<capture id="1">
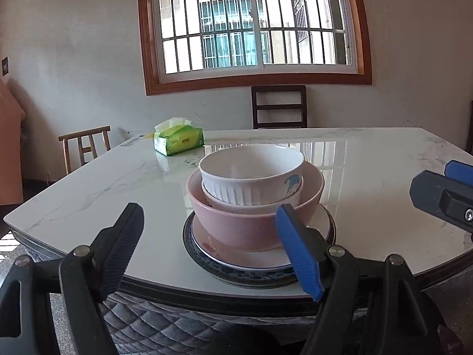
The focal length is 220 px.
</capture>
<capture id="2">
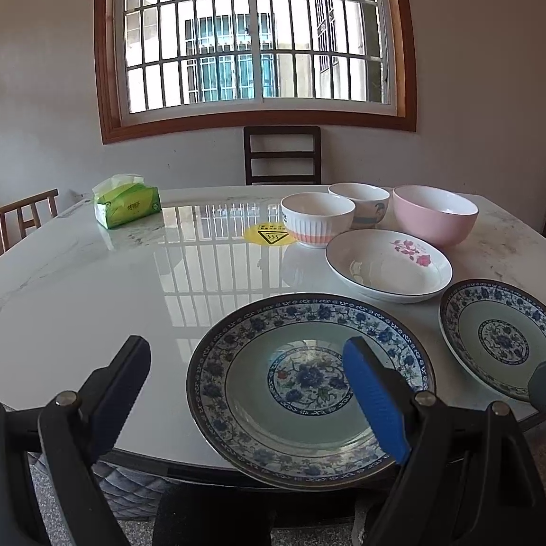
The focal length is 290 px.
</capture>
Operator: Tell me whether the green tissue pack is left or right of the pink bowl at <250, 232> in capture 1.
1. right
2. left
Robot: 2
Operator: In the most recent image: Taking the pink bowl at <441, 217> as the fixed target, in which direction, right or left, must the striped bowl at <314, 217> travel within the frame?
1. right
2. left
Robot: 1
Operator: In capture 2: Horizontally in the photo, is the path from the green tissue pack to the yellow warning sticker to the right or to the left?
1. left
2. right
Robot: 2
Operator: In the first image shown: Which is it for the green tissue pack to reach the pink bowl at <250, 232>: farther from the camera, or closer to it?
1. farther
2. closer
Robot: 2
